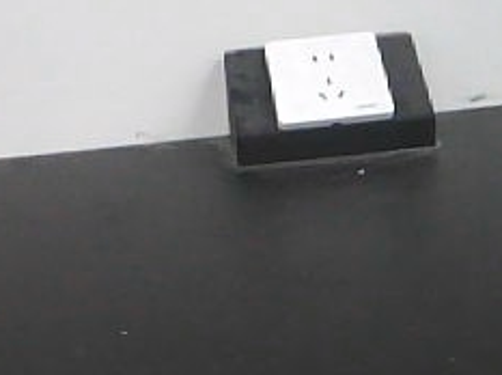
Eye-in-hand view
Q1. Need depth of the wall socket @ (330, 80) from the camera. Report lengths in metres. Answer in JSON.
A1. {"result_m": 0.806}

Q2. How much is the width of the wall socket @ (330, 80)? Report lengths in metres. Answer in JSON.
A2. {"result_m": 0.085}

